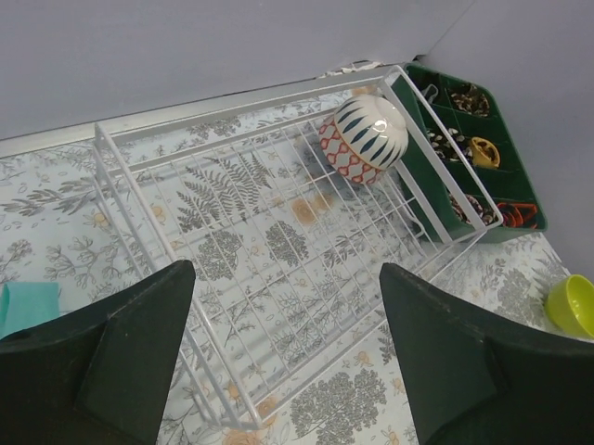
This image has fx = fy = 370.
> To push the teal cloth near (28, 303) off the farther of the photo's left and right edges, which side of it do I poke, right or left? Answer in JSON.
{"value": "left"}
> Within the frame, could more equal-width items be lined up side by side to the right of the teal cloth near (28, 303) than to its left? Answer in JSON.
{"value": "yes"}
